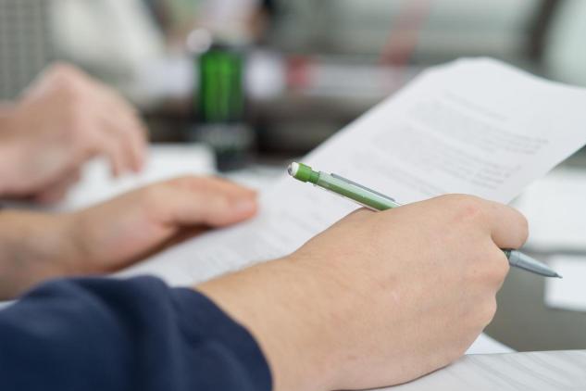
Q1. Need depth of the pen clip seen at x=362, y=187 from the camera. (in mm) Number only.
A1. 588

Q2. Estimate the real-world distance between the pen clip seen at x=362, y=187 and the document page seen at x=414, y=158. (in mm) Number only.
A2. 76

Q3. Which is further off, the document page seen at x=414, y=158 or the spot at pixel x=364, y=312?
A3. document page seen at x=414, y=158

